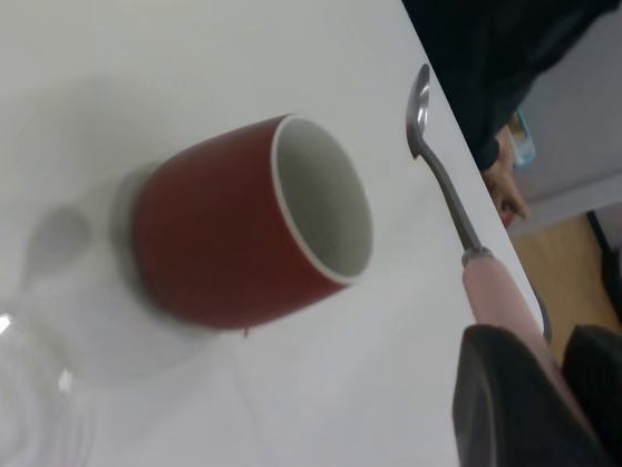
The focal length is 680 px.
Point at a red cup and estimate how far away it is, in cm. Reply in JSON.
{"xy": [254, 219], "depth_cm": 26.4}
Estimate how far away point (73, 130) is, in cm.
31.1
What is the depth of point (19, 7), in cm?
30.8
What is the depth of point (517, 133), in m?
1.551
